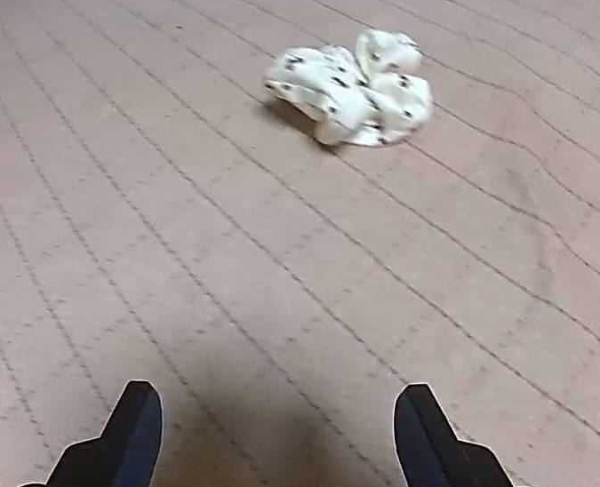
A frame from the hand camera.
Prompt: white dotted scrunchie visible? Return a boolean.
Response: True

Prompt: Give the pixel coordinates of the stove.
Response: The camera can't see the stove from here.

